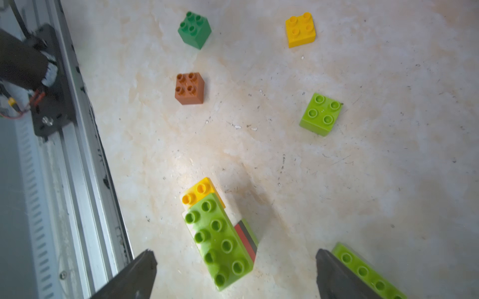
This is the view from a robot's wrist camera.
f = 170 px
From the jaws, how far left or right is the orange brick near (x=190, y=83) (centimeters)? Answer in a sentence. The lateral move that lines the hand up with the orange brick near (x=190, y=83) is 6.2 centimeters to the left.
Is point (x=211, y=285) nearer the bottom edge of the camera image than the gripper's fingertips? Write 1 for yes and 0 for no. 1.
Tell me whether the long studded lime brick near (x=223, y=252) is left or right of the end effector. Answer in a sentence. Compared with the jaws, the long studded lime brick near (x=223, y=252) is off to the left.
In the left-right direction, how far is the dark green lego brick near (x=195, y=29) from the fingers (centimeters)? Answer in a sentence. Seen from the wrist camera, the dark green lego brick near (x=195, y=29) is offset from the fingertips by 5.8 centimeters to the left.
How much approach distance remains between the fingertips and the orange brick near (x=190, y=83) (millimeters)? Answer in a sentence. The axial distance from the jaws to the orange brick near (x=190, y=83) is 173 millimeters.
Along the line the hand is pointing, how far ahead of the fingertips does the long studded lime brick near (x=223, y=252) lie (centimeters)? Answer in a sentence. For the fingertips to be even with the long studded lime brick near (x=223, y=252), the arm must advance 2.3 centimeters.
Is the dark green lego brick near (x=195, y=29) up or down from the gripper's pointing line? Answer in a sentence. In gripper coordinates, the vertical direction toward the dark green lego brick near (x=195, y=29) is up.
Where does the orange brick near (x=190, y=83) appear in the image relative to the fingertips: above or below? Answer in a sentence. The orange brick near (x=190, y=83) appears above the fingertips in the image.
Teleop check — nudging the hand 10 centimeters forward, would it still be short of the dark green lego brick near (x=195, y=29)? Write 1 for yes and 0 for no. 1
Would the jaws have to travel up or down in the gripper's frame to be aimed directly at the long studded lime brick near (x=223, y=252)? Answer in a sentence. In the end effector's frame, pointing straight at the long studded lime brick near (x=223, y=252) requires the gripper to move down.
